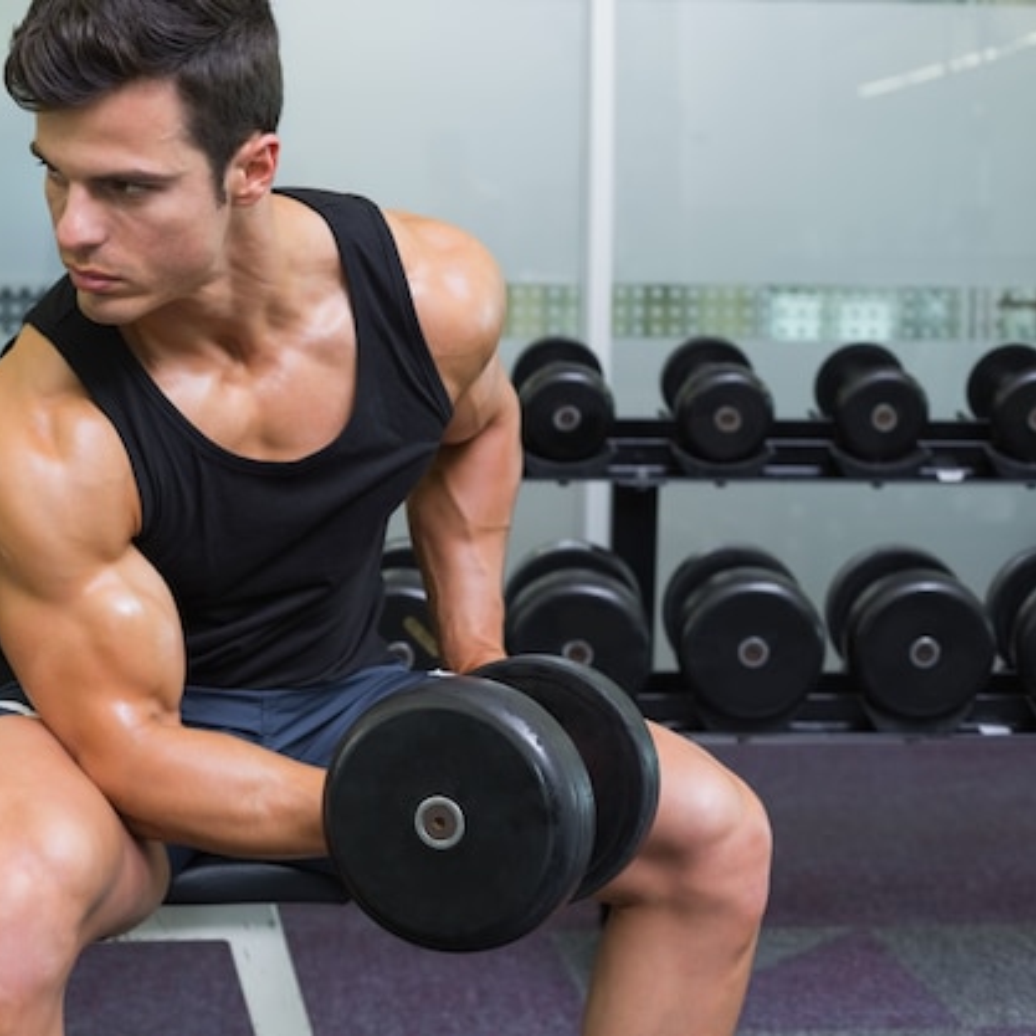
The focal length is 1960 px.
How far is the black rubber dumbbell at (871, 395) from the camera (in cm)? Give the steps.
Opposite edges: (870, 342), (870, 462)
Physical size ≈ 20.8 cm
Size in the image = 462 − 342 = 120 px
Depth = focal length × physical size ÷ size in the image = 1960 × 20.8 ÷ 120 = 339.7 cm
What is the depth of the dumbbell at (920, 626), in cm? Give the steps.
Opposite edges: (910, 547), (910, 727)
Physical size ≈ 27.1 cm
Size in the image = 727 − 547 = 180 px
Depth = focal length × physical size ÷ size in the image = 1960 × 27.1 ÷ 180 = 295.1 cm
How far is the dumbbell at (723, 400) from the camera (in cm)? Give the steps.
Opposite edges: (716, 337), (716, 463)
Physical size ≈ 21.9 cm
Size in the image = 463 − 337 = 126 px
Depth = focal length × physical size ÷ size in the image = 1960 × 21.9 ÷ 126 = 340.7 cm
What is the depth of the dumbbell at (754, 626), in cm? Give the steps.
Opposite edges: (743, 546), (743, 727)
Physical size ≈ 27.3 cm
Size in the image = 727 − 546 = 181 px
Depth = focal length × physical size ÷ size in the image = 1960 × 27.3 ÷ 181 = 295.6 cm
